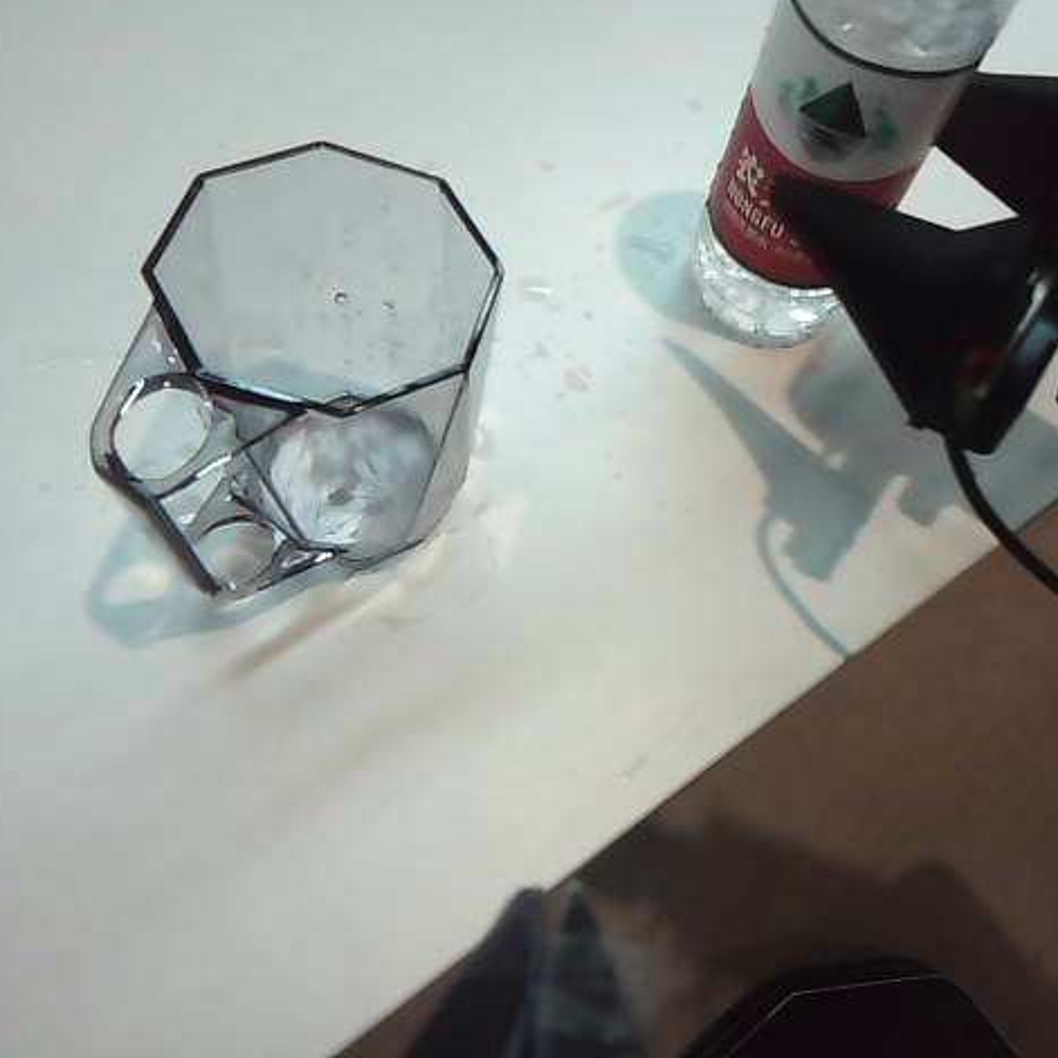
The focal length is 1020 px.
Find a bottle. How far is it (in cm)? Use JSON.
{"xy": [868, 59], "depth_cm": 28.5}
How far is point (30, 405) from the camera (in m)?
0.32
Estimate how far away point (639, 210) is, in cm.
41.1
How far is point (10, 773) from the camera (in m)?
0.27
